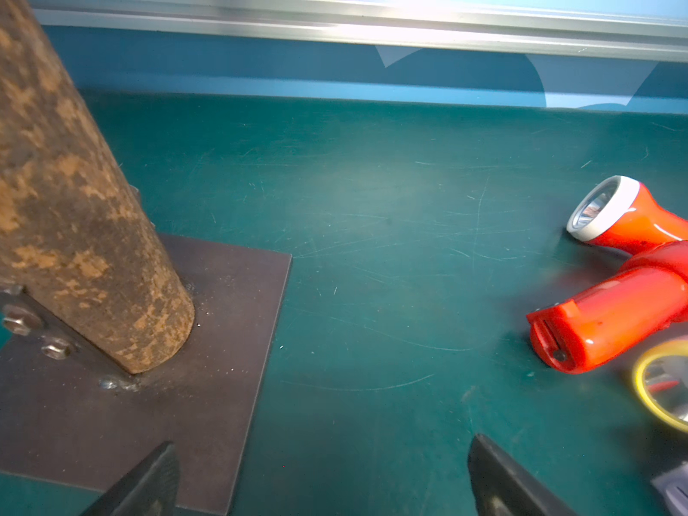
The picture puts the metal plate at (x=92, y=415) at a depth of 12.8 cm.
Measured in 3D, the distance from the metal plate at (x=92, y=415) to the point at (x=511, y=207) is 32.1 cm.
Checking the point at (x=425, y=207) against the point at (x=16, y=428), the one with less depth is the point at (x=16, y=428).
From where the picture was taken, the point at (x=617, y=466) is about 15.4 cm away.
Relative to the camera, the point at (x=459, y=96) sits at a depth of 38.8 cm.
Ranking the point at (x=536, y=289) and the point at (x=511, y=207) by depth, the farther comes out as the point at (x=511, y=207).
